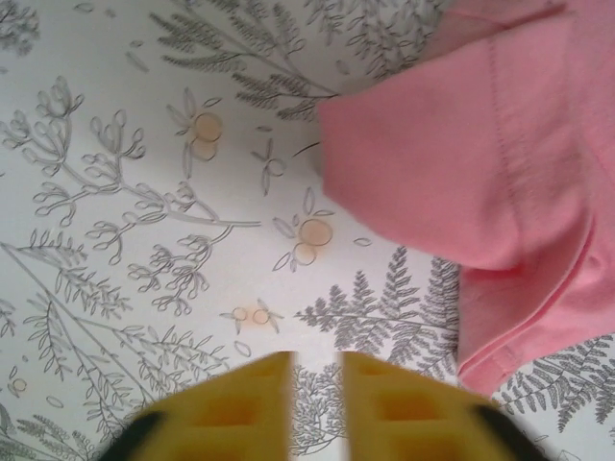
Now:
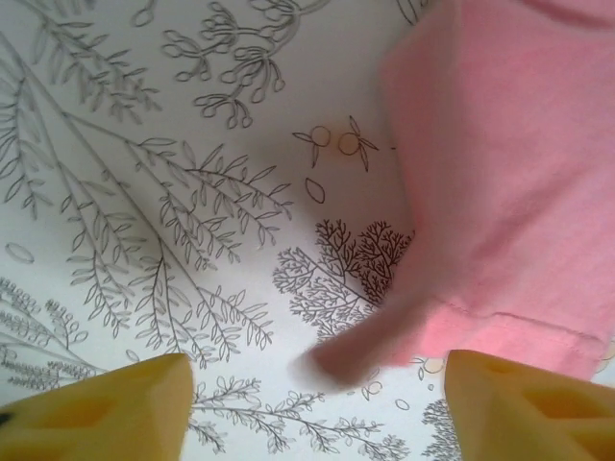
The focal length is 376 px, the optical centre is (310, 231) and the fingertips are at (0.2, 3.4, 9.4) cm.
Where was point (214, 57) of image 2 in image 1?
[161, 275]
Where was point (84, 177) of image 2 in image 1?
[89, 353]
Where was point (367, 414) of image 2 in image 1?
out of view
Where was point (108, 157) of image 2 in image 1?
[103, 340]
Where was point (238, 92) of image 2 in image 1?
[179, 294]
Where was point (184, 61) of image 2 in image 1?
[142, 280]
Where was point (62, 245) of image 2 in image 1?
[80, 395]
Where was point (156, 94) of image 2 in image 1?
[128, 301]
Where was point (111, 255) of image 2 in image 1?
[111, 400]
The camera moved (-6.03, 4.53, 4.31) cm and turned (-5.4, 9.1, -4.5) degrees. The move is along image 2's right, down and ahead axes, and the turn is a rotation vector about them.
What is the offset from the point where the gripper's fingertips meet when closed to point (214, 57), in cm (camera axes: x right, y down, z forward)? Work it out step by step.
Match in image 1: (161, 275)
Lens distortion: small
Without the rotation = (161, 275) rotated by (5.4, -9.1, 4.5) degrees = (86, 226)
Shift in y = 226 - 57 = 169 px
Pixels from centre = 226 - 231 = -5 px
Depth = (focal length · move down - pixels from centre · move ahead) / shift = (376 · 4.53 - (-5) · 4.31) / 169 = (1703.28 - (-21.55)) / 169 = 1724.83 / 169 = 10.2 cm
Right of the camera = (x - centre x) · depth / focal length = (214 - 310) · 10.2 / 376 = -2.6 cm
Down from the camera = (y - centre y) · depth / focal length = (57 - 231) · 10.2 / 376 = -4.7 cm
From the fingertips = (right, down, depth) - fingertips = (-2.6, -4.7, 10.2) - (0.2, 3.4, 9.4) = (-2.8, -8.1, 0.8) cm
Would the fingertips close on that exact spot? no
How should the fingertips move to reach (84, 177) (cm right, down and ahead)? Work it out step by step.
Match in image 1: (89, 353)
Lens distortion: small
Without the rotation = (89, 353) rotated by (5.4, -9.1, 4.5) degrees = (-2, 305)
Shift in y = 305 - 177 = 128 px
Pixels from centre = 305 - 231 = 74 px
Depth = (focal length · move down - pixels from centre · move ahead) / shift = (376 · 4.53 - 74 · 4.31) / 128 = (1703.28 - 318.94) / 128 = 1384.34 / 128 = 10.8 cm
Right of the camera = (x - centre x) · depth / focal length = (84 - 310) · 10.8 / 376 = -6.5 cm
Down from the camera = (y - centre y) · depth / focal length = (177 - 231) · 10.8 / 376 = -1.6 cm
From the fingertips = (right, down, depth) - fingertips = (-6.5, -1.6, 10.8) - (0.2, 3.4, 9.4) = (-6.7, -5.0, 1.4) cm
Would the fingertips close on that exact spot? no
